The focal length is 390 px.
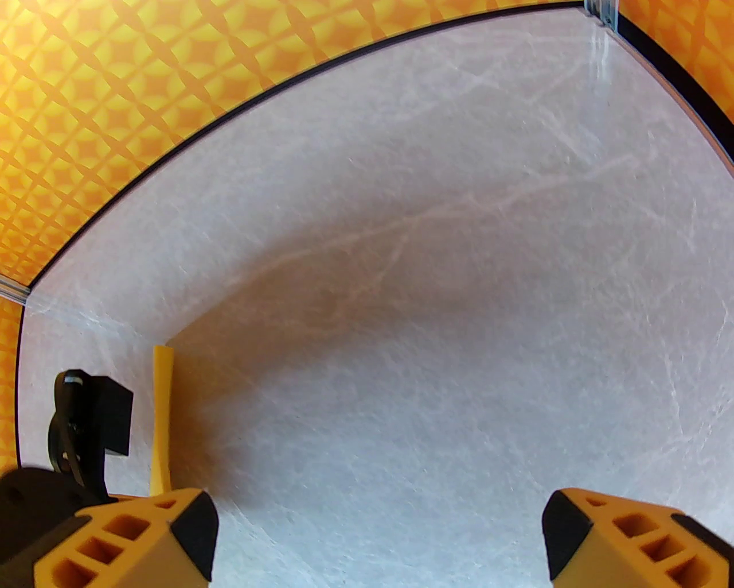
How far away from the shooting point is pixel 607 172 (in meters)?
0.235

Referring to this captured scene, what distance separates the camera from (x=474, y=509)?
8.16 inches

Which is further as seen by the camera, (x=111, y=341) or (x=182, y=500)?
(x=111, y=341)

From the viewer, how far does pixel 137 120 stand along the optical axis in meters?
0.385

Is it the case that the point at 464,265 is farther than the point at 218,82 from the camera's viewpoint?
No

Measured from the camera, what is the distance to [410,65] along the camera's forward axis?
333mm

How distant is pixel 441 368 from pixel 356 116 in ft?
0.817

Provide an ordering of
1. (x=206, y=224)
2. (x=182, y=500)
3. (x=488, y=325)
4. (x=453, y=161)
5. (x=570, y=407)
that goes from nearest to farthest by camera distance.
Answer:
(x=182, y=500)
(x=570, y=407)
(x=488, y=325)
(x=453, y=161)
(x=206, y=224)

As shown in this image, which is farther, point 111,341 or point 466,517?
point 111,341

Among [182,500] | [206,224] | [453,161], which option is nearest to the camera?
[182,500]

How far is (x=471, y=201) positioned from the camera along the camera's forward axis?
266 millimetres

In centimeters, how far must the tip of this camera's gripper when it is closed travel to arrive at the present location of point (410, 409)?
15.2

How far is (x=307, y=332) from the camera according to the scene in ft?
0.920

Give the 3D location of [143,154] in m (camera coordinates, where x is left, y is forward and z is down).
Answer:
(0.332, 0.440, -0.234)

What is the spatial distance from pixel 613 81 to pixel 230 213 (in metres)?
0.401

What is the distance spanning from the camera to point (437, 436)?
0.229 meters

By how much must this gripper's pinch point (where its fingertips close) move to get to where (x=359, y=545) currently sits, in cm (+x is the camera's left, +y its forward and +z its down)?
(1.1, 13.3, 10.4)

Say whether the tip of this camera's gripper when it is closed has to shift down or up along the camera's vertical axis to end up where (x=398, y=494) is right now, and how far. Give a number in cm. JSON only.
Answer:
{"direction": "down", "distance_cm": 6.5}

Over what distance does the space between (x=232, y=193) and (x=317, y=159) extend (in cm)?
9.8

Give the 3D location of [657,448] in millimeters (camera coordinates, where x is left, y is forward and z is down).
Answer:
(-178, 176, 83)

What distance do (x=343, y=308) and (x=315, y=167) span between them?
5.60 inches

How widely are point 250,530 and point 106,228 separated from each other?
469 mm

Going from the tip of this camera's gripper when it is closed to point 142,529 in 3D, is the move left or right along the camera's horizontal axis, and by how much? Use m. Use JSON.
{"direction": "left", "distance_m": 0.059}

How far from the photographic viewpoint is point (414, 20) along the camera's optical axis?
351mm

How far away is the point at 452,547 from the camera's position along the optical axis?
0.203 m

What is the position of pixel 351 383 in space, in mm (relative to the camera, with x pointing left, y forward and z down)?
(14, 258, 46)

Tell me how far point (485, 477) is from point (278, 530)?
0.503ft
